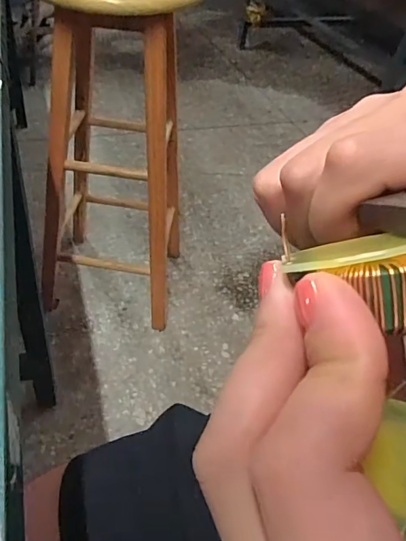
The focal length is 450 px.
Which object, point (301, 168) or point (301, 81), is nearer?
point (301, 168)

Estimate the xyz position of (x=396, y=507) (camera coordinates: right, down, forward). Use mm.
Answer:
(34, 43, 88)

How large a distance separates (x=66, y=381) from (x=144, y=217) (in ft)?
2.07

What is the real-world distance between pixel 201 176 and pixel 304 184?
1500mm

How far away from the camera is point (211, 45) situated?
2535 millimetres

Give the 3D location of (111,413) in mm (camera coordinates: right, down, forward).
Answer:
(-192, 297, 919)

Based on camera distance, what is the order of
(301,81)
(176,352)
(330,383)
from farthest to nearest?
1. (301,81)
2. (176,352)
3. (330,383)

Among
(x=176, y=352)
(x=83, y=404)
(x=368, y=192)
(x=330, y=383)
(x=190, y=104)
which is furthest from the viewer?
(x=190, y=104)

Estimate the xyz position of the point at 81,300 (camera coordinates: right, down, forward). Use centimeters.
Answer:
(-31.5, 7.7, 112.9)

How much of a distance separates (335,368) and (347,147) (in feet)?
0.23

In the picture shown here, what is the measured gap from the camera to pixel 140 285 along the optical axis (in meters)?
1.20

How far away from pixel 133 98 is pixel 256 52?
3.370 ft

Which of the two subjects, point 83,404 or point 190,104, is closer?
point 83,404

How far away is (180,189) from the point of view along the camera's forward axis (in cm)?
151.0

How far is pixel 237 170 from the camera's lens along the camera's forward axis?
66.96 inches

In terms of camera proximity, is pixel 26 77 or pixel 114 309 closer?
pixel 114 309

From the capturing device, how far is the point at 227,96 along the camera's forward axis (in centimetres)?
219.2

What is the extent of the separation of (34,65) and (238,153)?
1.11m

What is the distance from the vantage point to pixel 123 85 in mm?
2064

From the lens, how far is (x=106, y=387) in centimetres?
95.6

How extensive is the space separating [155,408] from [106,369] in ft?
0.47

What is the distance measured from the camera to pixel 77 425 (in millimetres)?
875

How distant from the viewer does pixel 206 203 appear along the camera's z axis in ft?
4.96
